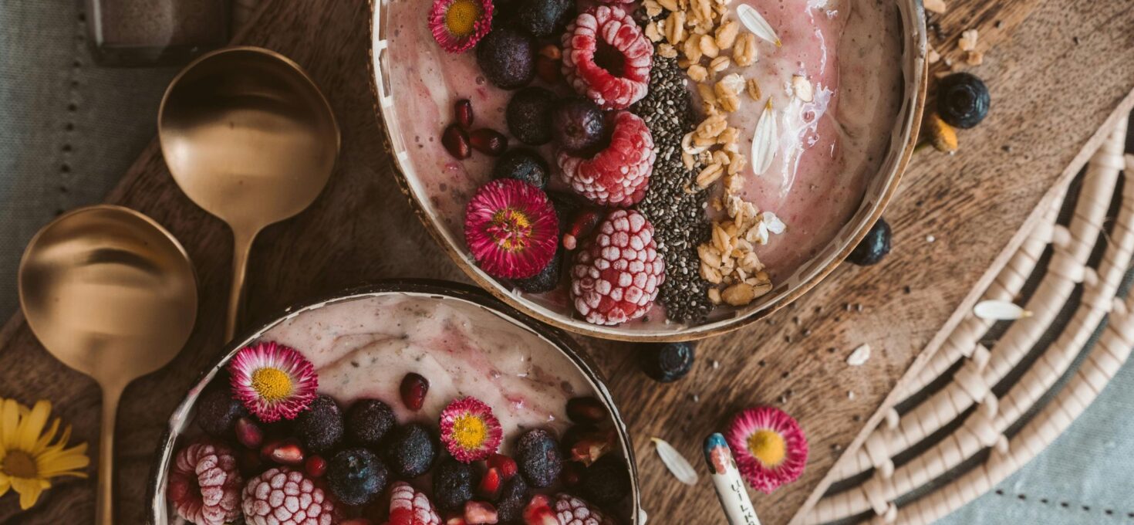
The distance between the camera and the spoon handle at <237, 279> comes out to 30.9 cm.
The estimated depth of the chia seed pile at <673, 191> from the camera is 27.9 cm.
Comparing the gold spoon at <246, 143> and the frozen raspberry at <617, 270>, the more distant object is the gold spoon.
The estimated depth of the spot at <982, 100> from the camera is 31.2 cm.
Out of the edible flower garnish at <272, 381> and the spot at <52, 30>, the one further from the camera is the spot at <52, 30>.
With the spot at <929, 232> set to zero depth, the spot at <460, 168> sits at -4.3 cm.
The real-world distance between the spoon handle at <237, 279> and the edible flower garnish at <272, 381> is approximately 3.8 cm.
